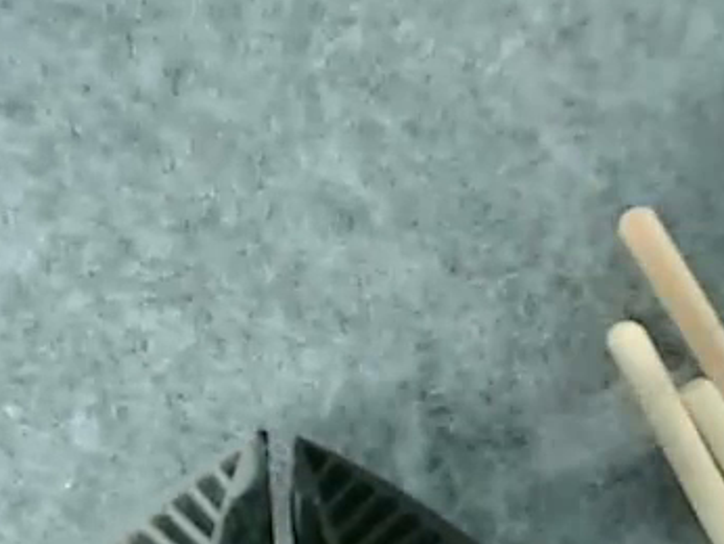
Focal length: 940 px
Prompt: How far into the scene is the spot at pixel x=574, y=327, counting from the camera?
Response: 14.1 cm.

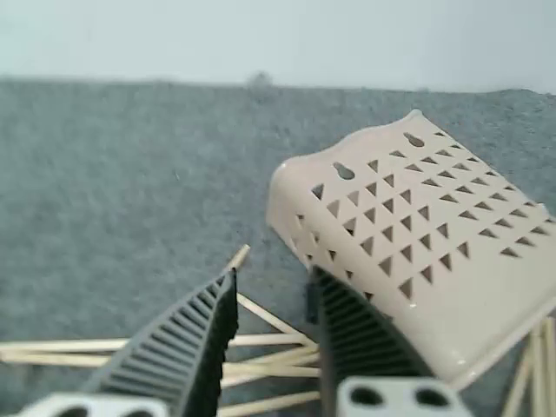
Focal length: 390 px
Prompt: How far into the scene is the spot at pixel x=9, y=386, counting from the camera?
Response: 22.1 cm.

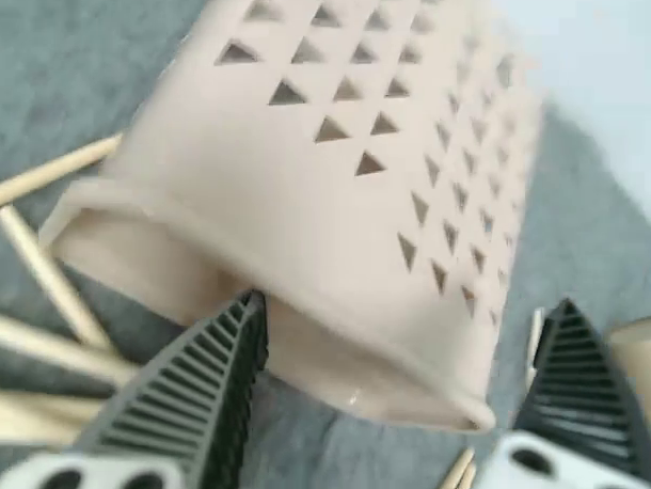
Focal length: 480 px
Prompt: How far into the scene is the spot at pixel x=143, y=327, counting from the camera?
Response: 16.0 cm.

